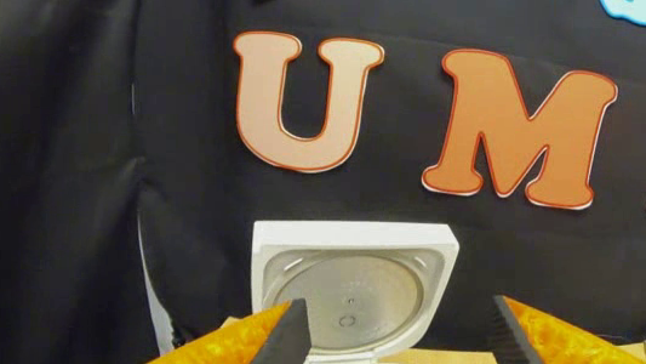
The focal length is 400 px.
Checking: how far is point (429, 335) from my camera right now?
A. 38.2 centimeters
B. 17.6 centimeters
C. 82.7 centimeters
C. 82.7 centimeters
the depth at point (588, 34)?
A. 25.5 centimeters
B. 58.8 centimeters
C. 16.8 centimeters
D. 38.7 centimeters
B. 58.8 centimeters
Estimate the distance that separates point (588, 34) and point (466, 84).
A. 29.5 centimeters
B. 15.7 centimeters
A. 29.5 centimeters
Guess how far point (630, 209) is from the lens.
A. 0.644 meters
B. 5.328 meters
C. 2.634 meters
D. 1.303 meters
A. 0.644 meters
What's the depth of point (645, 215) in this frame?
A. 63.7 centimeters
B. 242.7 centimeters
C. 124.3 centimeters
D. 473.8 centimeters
A. 63.7 centimeters
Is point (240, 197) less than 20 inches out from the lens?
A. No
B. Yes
A. No
